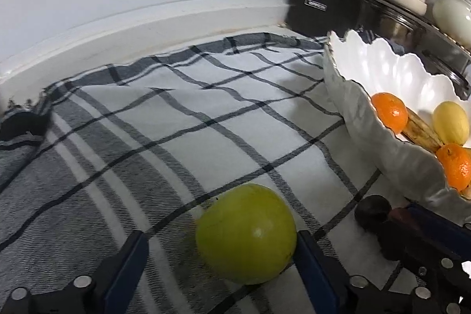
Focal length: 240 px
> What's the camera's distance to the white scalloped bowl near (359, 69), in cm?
23.9 centimetres
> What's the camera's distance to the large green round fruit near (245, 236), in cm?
9.1 centimetres
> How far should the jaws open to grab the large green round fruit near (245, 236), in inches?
1.7 inches
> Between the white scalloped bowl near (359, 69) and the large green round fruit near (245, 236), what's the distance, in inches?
10.4 inches
